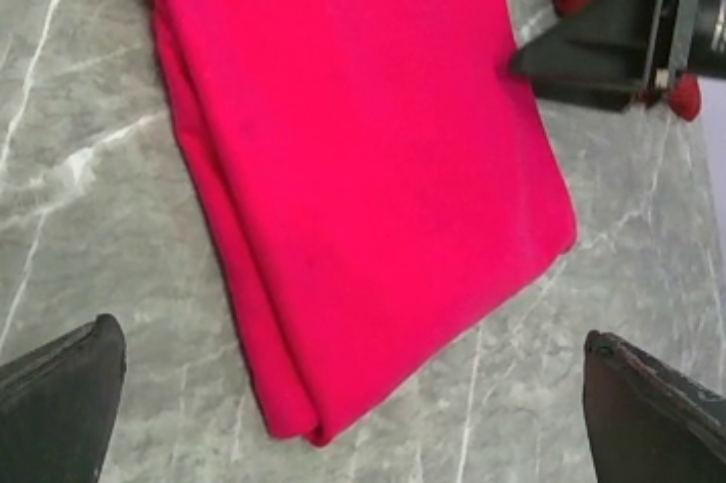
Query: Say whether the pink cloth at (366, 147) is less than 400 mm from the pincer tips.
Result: yes
